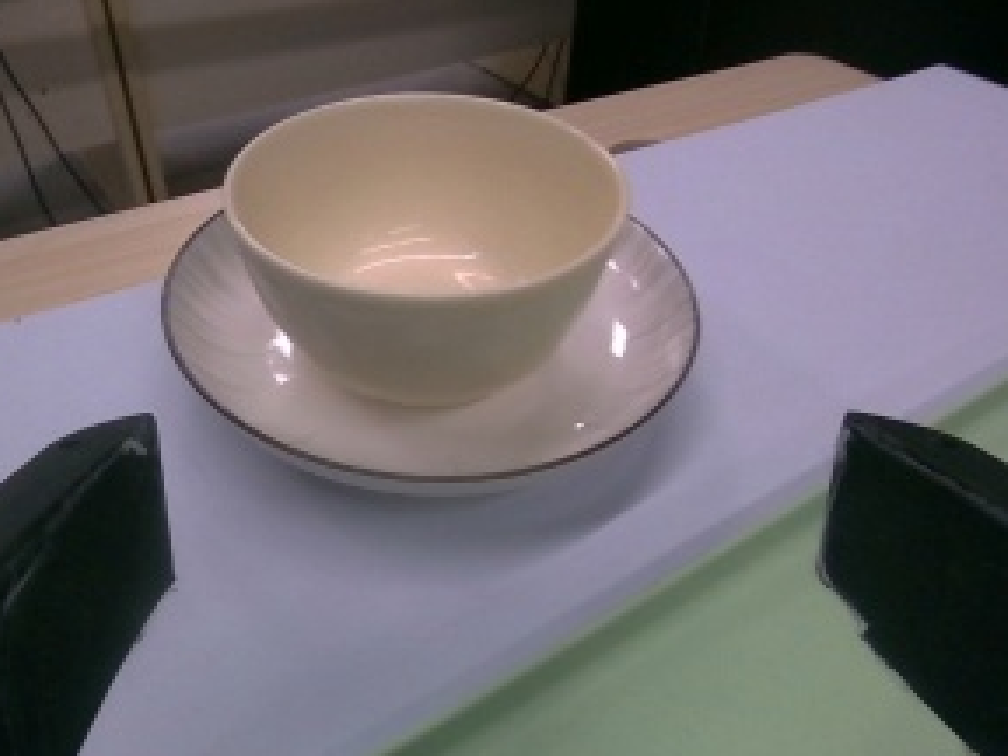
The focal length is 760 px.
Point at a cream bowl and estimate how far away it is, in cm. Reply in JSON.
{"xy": [428, 204], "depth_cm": 28.7}
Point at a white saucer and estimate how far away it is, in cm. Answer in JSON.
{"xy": [470, 449], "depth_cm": 23.8}
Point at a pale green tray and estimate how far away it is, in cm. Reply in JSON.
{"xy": [719, 708], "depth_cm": 18.1}
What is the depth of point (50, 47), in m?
1.174
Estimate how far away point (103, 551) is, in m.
0.077
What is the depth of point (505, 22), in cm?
157.6
